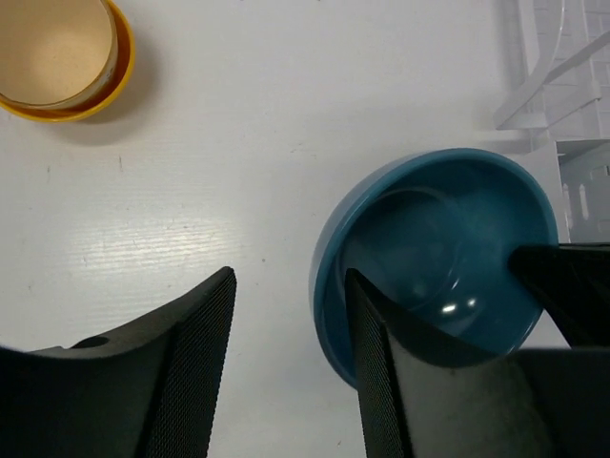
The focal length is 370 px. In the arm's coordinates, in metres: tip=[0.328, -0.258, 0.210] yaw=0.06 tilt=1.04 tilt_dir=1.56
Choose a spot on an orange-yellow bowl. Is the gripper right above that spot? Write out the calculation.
Orange-yellow bowl: at (93, 105)
Going straight down, the gripper lands at: (270, 284)
Gap right in the picture: about -0.151 m
Gap up in the picture: about 0.141 m
Picture right, in the arm's axes = (cos(yaw), sin(yaw)) = (cos(0.06), sin(0.06)) = (0.998, 0.060)
Picture up, in the arm's axes = (-sin(yaw), cos(yaw)) = (-0.060, 0.998)
Move = gap right * picture right + gap up * picture up = -0.151 * (0.998, 0.060) + 0.141 * (-0.060, 0.998) = (-0.159, 0.132) m
Goal = tip + move = (0.328, -0.258) + (-0.159, 0.132) = (0.169, -0.126) m
Length of the move = sqrt((-0.159)^2 + 0.132^2) = 0.207 m
Lined up (within 0.02 m)? 0.207 >= 0.02, so no
